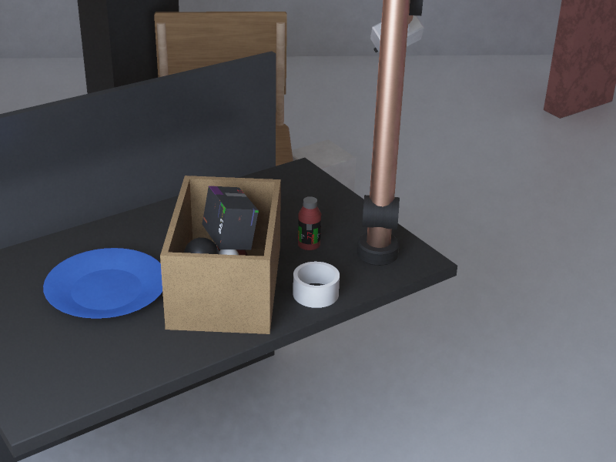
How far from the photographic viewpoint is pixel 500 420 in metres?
2.749

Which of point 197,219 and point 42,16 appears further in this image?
point 42,16

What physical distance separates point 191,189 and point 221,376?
3.309 feet

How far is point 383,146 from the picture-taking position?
6.388 ft

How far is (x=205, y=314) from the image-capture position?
5.988 ft

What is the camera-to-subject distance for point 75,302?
6.261 feet

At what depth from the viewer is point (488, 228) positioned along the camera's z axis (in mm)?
3625

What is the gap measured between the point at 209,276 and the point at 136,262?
0.296 metres

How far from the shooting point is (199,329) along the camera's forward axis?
1845 millimetres

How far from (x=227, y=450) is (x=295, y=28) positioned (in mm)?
2825

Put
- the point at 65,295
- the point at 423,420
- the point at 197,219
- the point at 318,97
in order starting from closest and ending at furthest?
the point at 65,295 < the point at 197,219 < the point at 423,420 < the point at 318,97

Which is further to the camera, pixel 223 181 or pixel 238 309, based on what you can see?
pixel 223 181

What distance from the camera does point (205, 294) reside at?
1800 millimetres

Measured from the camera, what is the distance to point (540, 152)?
4155 millimetres

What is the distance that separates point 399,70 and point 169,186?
79.3 centimetres

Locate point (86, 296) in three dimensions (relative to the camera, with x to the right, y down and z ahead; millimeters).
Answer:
(-441, 131, 1924)

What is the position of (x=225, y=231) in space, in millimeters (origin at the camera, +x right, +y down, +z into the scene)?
(-157, 1, 1849)
